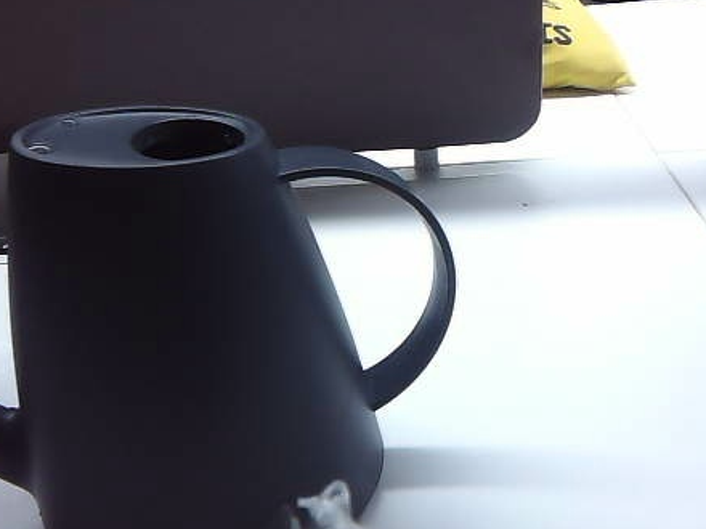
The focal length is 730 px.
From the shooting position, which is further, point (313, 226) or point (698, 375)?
point (313, 226)

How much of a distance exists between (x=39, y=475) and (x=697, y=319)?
0.345 meters

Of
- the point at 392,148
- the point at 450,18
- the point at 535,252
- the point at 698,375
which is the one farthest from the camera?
the point at 392,148

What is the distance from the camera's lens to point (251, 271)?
251 millimetres

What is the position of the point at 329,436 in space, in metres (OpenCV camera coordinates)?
(-0.009, 0.067, 0.288)

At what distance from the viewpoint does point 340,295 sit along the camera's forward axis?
486 mm

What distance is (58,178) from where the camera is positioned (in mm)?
232

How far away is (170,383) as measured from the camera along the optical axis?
0.250m

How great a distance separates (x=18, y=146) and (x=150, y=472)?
120mm

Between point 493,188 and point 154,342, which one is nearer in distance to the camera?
point 154,342

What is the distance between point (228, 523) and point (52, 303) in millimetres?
101

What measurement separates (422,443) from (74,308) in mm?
179

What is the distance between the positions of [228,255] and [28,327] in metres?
0.076

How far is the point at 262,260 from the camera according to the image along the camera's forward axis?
0.830 ft

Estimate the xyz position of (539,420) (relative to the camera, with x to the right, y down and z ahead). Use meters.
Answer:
(0.091, 0.076, 0.355)

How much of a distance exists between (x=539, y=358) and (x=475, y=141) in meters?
0.287

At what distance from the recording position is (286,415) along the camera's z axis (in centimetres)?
27.0

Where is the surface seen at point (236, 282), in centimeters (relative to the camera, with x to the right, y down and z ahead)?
(-3.9, 0.6, 24.9)

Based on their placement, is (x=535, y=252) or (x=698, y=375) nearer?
(x=698, y=375)

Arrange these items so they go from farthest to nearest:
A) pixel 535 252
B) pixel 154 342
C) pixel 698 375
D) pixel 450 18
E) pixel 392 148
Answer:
pixel 392 148
pixel 450 18
pixel 535 252
pixel 698 375
pixel 154 342

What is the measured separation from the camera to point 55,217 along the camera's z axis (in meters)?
0.236

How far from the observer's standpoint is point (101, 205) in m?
0.231

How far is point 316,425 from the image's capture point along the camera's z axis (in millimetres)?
281
